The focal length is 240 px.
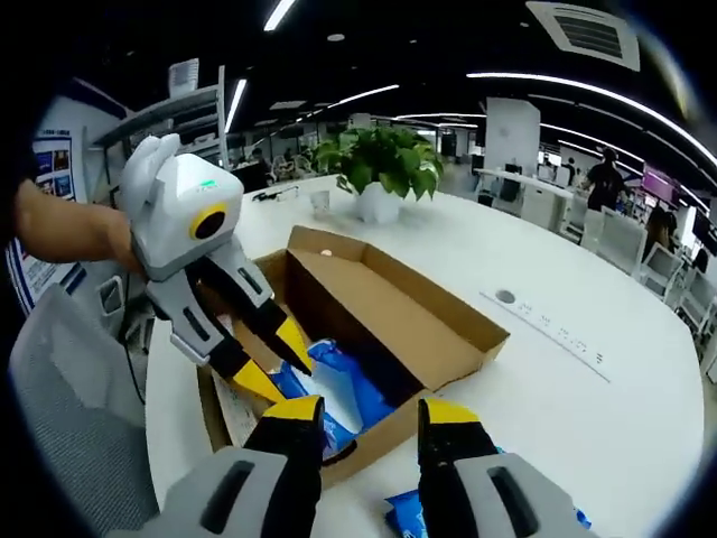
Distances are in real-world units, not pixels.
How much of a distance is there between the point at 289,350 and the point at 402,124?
6.658m

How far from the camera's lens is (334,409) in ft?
0.549

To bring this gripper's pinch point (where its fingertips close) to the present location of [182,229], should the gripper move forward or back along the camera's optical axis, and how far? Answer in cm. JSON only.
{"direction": "back", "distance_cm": 3.4}

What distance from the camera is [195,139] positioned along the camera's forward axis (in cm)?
220.3

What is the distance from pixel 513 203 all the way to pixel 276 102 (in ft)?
19.331

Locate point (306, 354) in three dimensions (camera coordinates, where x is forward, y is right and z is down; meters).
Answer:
(0.182, -0.051, 0.054)

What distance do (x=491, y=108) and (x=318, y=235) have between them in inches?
229.02

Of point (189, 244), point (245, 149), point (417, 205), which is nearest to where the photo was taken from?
point (189, 244)

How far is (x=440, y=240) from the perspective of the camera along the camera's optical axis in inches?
22.85

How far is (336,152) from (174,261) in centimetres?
59.4

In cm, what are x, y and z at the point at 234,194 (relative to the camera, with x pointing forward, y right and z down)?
(11.7, -8.0, -5.6)

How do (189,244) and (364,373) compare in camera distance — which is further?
(364,373)

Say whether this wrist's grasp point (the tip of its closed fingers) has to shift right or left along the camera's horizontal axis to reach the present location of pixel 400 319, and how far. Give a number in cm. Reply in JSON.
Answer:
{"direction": "right", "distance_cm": 2.3}

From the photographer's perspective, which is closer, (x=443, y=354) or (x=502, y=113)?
(x=443, y=354)

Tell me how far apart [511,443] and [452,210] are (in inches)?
31.83

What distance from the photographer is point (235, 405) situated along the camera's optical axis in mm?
157

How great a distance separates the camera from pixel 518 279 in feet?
1.389

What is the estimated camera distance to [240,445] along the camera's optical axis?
12.8 cm

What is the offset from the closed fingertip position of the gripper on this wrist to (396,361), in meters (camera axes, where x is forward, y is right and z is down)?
(0.048, 0.009, 0.001)

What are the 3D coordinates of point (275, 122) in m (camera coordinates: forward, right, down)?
(4.936, -2.561, -4.508)

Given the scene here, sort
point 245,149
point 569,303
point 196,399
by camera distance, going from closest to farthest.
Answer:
1. point 196,399
2. point 569,303
3. point 245,149

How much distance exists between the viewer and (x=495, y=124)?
3.777m

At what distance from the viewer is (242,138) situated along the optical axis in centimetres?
480.6

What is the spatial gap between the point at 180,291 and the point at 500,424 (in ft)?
1.015

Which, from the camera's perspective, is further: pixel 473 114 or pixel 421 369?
pixel 473 114

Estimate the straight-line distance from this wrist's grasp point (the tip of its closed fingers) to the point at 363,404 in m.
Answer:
0.061

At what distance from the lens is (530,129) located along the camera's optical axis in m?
3.329
